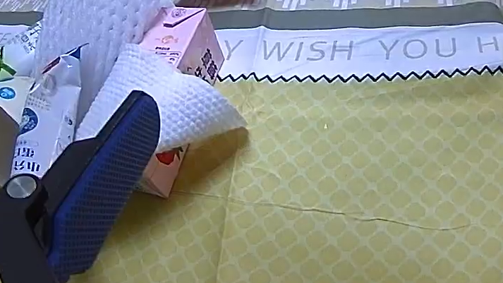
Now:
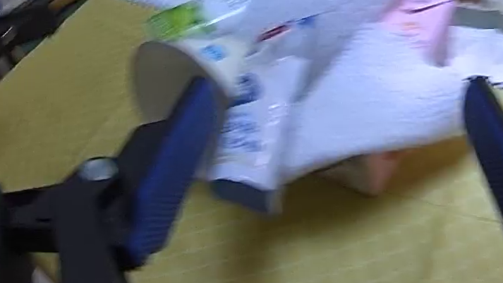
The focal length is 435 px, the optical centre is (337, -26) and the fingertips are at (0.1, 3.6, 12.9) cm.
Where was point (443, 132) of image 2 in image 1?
[195, 132]
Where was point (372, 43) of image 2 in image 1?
[131, 62]
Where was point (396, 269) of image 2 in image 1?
[193, 260]
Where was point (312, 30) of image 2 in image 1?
[79, 59]
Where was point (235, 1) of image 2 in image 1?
[31, 42]
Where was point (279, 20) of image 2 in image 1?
[57, 55]
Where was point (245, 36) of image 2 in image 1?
[34, 73]
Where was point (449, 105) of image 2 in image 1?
[196, 106]
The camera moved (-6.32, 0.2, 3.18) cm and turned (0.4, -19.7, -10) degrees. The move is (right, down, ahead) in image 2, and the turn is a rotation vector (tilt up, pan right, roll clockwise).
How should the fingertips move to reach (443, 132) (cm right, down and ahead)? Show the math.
Match in image 1: (195, 132)
Lens distortion: too large to triangulate
Depth ≈ 19.5 cm
Right of the camera ≈ 5.1 cm
Down from the camera ≈ 7.6 cm
Offset = (right, down, depth) − fingertips = (5.1, 7.6, 19.5) − (0.1, 3.6, 12.9) = (5.0, 4.0, 6.6) cm
Would closing now pinch that exact spot? no
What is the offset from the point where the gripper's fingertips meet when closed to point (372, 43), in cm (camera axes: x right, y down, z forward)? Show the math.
Match in image 1: (131, 62)
Lens distortion: too large to triangulate
Depth ≈ 22.7 cm
Right of the camera = (x − centre x) × depth / focal length = (372 − 337) × 22.7 / 435 = 1.8 cm
Down from the camera = (y − centre y) × depth / focal length = (43 − (-26)) × 22.7 / 435 = 3.6 cm
Offset = (right, down, depth) − fingertips = (1.8, 3.6, 22.7) − (0.1, 3.6, 12.9) = (1.7, 0.0, 9.8) cm
Would closing now pinch that exact spot? no
